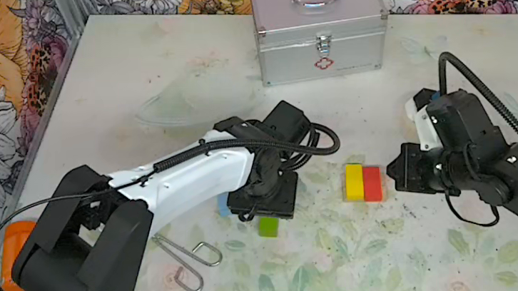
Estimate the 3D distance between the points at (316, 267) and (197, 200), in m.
0.374
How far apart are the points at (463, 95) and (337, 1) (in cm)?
43.8
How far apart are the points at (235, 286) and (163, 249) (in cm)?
13.5
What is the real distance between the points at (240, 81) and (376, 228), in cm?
40.6
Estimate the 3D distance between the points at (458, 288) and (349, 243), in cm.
18.5
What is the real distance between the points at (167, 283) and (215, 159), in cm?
37.8
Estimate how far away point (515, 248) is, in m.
0.903
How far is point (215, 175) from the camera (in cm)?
58.9
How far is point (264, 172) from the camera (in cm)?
66.9
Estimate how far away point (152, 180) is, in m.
0.522
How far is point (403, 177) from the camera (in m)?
0.734
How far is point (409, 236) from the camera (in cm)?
91.5
